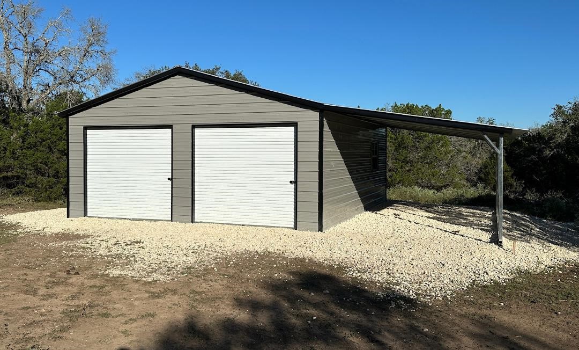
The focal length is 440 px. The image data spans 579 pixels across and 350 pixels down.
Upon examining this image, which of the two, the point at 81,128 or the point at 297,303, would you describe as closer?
the point at 297,303

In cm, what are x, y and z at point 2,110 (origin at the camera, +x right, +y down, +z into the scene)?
(-1078, -243, 1636)

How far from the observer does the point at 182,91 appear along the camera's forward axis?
9383mm

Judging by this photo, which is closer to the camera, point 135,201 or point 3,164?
point 135,201

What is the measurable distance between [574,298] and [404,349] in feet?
8.65

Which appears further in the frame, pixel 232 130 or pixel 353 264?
pixel 232 130

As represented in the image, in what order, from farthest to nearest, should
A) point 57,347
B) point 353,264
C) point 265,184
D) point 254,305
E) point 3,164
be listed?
point 3,164 → point 265,184 → point 353,264 → point 254,305 → point 57,347

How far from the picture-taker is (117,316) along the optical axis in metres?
4.02

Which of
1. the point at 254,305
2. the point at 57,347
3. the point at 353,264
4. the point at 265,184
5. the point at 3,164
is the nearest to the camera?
the point at 57,347

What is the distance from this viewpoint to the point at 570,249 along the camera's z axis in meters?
7.33

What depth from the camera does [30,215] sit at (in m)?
10.8

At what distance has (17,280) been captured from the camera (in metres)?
5.23

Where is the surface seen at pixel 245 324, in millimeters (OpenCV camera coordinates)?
(-389, 1329, 3877)

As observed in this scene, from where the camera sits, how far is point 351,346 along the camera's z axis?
11.3ft

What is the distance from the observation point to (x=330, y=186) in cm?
891

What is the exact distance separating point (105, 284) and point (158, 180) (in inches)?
186

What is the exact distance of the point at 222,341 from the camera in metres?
3.50

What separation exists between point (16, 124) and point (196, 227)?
826cm

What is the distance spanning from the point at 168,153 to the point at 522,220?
8.45 m

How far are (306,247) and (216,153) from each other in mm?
3168

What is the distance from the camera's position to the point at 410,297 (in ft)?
15.6

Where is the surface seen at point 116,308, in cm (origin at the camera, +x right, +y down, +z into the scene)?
(-168, 130, 423)

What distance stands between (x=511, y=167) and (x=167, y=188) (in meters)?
12.4
